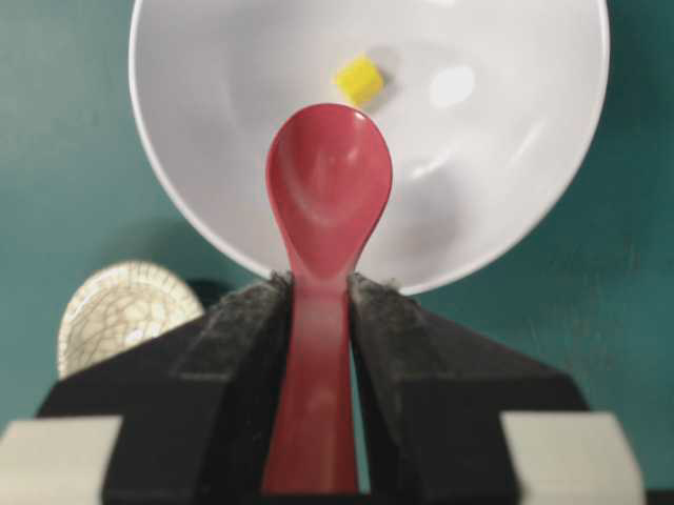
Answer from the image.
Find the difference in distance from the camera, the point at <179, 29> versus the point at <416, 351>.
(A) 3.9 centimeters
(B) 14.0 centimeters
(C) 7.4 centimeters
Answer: (B) 14.0 centimeters
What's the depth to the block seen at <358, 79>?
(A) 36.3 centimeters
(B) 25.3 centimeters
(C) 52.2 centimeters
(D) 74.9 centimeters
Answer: (B) 25.3 centimeters
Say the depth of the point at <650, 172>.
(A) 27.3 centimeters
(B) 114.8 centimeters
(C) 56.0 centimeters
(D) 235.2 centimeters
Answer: (A) 27.3 centimeters
